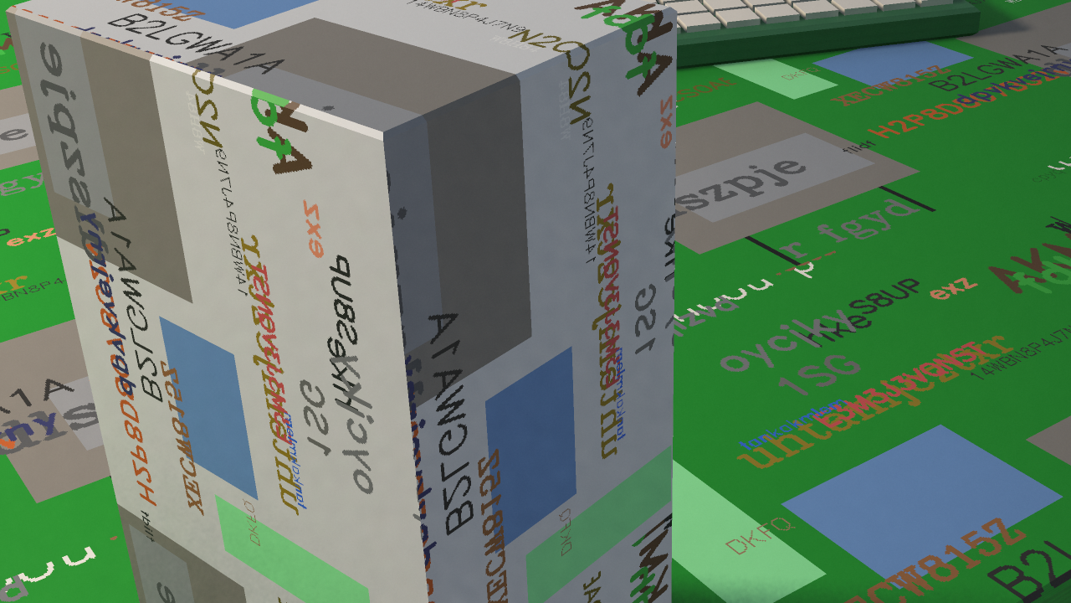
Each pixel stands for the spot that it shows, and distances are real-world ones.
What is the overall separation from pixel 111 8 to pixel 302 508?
8.9cm

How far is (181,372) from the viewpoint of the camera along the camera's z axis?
0.831 feet

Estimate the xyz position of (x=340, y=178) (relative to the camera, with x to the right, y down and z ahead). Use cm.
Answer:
(-2.7, -1.7, 19.9)

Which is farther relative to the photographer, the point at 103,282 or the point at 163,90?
the point at 103,282

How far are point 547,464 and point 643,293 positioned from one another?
0.110ft

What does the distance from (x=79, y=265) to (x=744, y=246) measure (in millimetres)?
287

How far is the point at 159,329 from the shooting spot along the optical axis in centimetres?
25.3

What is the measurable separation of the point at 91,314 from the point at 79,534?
13.0 centimetres

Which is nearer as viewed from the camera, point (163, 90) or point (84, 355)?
point (163, 90)

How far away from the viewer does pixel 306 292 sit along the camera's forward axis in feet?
0.709

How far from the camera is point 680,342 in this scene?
0.450 meters

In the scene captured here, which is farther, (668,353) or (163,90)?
(668,353)

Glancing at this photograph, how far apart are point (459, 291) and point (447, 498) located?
0.035 m

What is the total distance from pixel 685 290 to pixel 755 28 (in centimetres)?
22.3

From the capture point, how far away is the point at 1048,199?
1.728ft

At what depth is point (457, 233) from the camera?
0.206 metres

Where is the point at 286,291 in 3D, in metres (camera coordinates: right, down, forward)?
(-0.038, -0.001, 0.220)

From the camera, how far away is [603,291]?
0.784ft

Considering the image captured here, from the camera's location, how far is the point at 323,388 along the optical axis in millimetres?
224

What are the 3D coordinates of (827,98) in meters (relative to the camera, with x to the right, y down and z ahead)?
(0.125, -0.087, 0.619)

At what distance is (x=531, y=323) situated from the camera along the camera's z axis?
22.6 cm
